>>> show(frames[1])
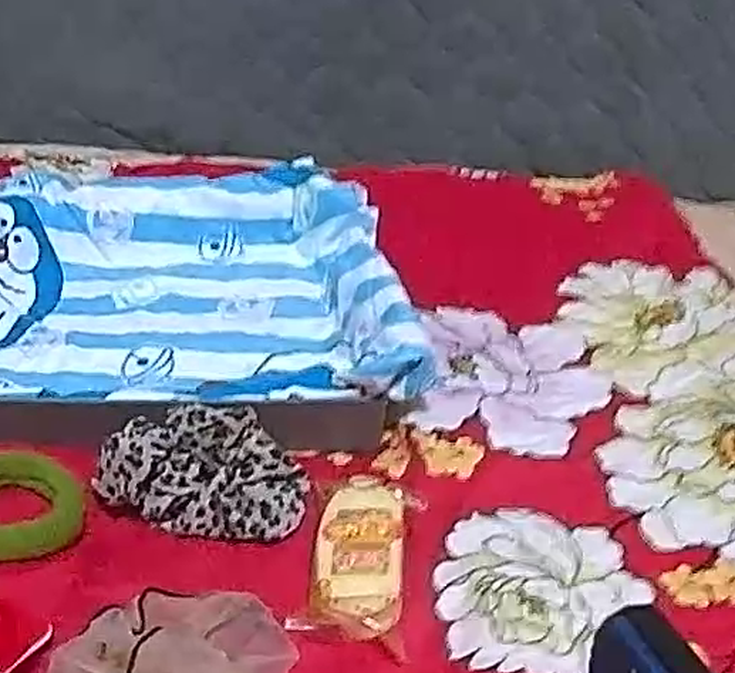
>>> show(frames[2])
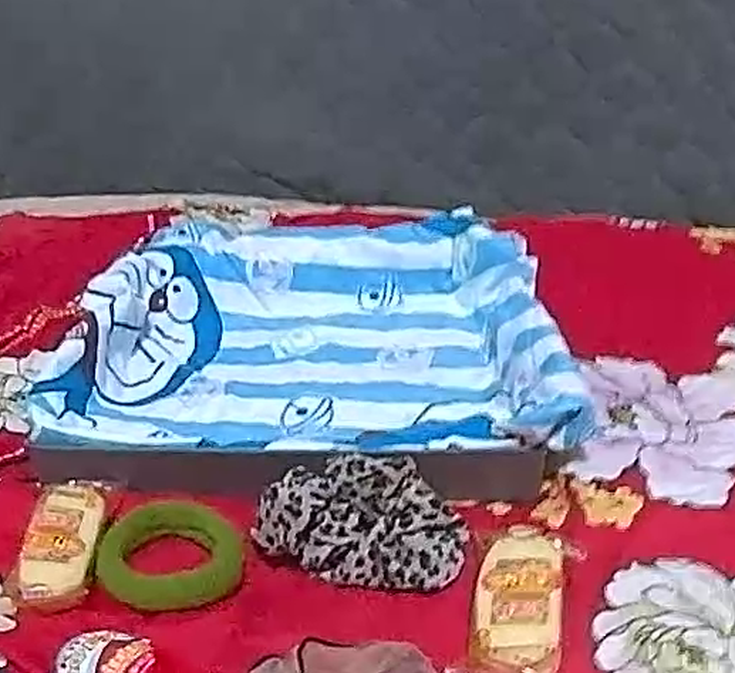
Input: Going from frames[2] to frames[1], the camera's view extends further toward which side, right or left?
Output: right
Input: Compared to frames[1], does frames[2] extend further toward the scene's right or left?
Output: left
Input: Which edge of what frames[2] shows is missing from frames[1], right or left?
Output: left
